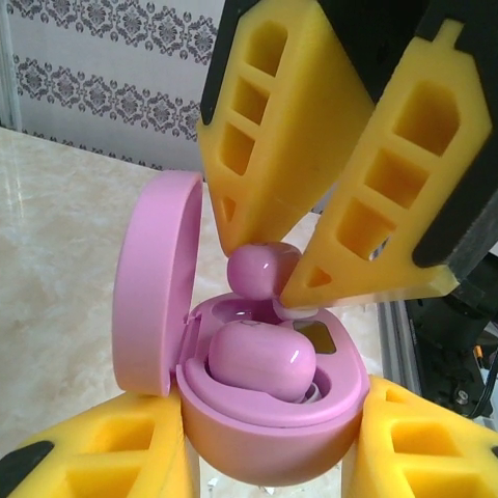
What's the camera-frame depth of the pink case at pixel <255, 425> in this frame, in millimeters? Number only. 69
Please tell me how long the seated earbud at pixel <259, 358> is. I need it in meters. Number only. 0.02
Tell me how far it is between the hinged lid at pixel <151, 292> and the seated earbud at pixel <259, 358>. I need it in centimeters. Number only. 2
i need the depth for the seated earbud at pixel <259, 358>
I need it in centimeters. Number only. 8
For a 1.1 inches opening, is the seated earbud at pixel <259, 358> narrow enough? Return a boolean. True
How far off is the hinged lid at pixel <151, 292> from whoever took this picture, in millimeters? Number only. 68
